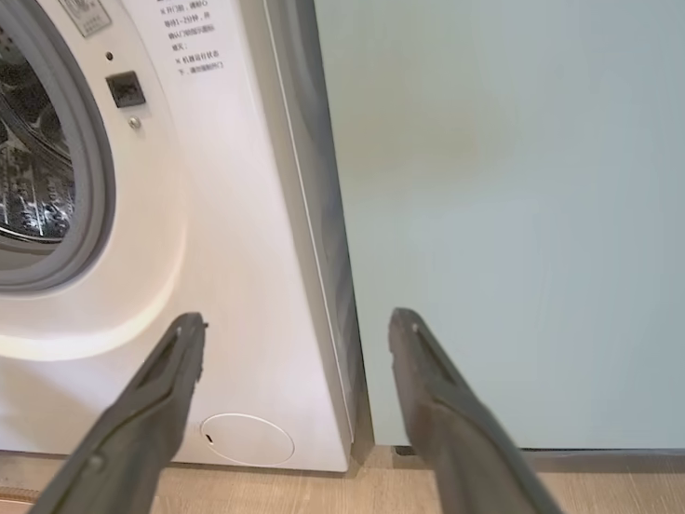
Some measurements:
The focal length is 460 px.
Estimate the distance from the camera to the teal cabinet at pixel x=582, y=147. 0.295 metres
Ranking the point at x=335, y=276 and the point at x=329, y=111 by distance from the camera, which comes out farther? the point at x=335, y=276
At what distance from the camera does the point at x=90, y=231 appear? 0.376 metres
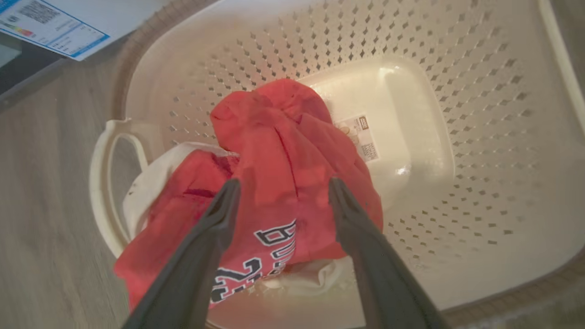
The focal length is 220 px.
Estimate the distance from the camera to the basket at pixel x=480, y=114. 0.178 metres
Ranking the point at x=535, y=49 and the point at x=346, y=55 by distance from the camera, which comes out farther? the point at x=346, y=55
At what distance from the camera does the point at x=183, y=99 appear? 0.206 metres
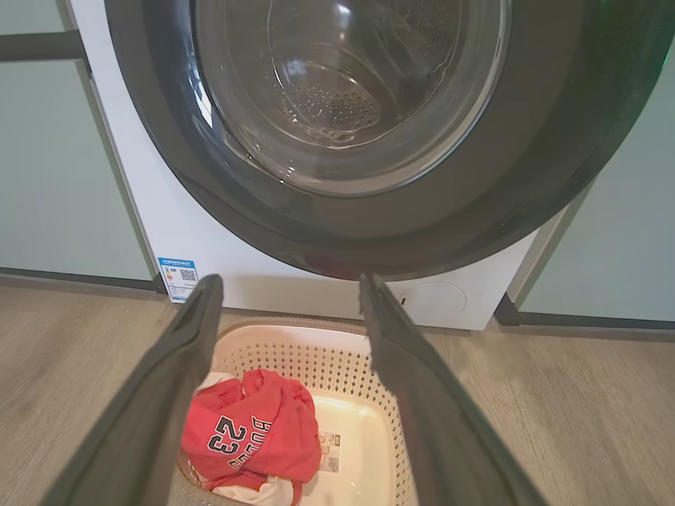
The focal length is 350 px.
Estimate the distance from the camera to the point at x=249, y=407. 0.373 metres
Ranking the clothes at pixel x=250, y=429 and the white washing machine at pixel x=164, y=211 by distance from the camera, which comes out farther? the white washing machine
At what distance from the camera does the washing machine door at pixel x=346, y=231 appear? 0.473 metres
